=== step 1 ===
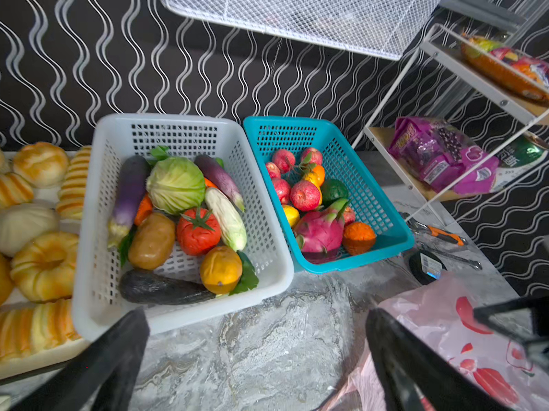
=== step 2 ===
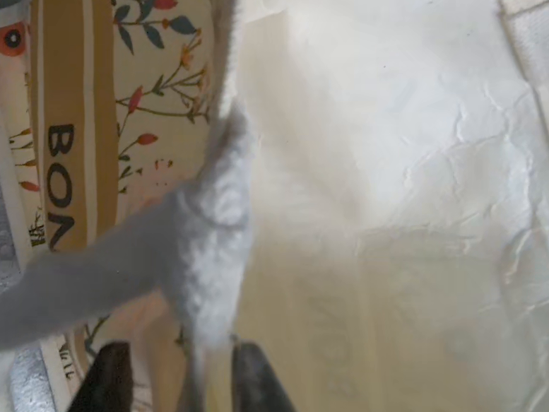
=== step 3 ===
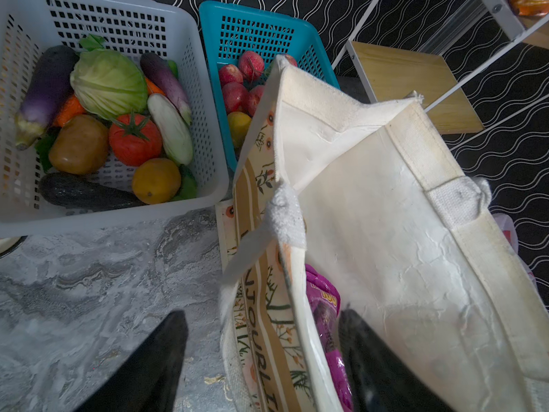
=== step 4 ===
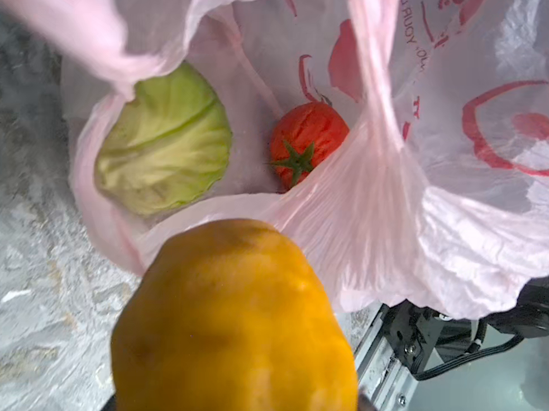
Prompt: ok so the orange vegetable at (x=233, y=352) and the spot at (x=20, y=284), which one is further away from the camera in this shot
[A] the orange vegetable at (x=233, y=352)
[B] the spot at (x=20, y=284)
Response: [B] the spot at (x=20, y=284)

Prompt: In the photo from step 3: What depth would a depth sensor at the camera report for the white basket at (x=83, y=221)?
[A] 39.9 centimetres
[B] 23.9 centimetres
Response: [B] 23.9 centimetres

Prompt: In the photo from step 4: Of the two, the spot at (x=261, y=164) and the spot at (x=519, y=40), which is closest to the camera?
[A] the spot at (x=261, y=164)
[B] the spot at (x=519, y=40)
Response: [B] the spot at (x=519, y=40)

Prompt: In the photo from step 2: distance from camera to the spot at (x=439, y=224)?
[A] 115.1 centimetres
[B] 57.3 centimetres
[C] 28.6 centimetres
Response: [C] 28.6 centimetres

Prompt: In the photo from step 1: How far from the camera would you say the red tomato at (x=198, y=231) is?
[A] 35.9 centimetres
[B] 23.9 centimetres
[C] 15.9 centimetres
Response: [A] 35.9 centimetres

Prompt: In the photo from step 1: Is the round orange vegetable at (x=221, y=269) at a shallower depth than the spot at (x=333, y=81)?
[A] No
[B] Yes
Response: [B] Yes

